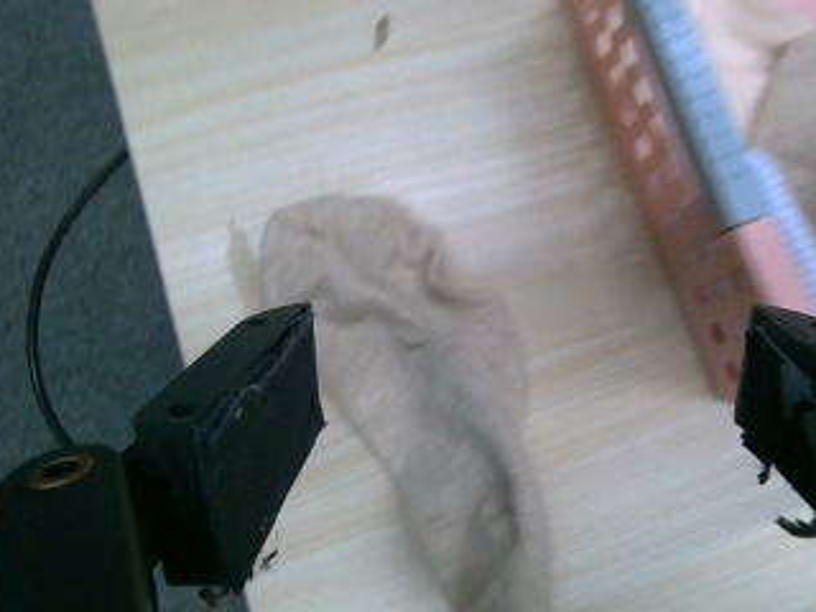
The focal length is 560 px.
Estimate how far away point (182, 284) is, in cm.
21.5
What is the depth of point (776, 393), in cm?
8.7
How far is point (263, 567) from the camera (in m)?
0.201
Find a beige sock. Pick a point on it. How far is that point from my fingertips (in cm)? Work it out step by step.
Where the fingertips would meet: at (529, 343), depth: about 11.4 cm
Beige sock: at (419, 358), depth: about 21.7 cm
Forward = object depth - fingertip depth = 21.7 - 11.4 = 10.3 cm
Right of the fingertips: about -3.4 cm
Down from the fingertips: about 1.3 cm
Straight-line distance = sqrt(forward^2 + right^2 + down^2) = sqrt(10.3^2 + (-3.4)^2 + 1.3^2) = 10.9 cm
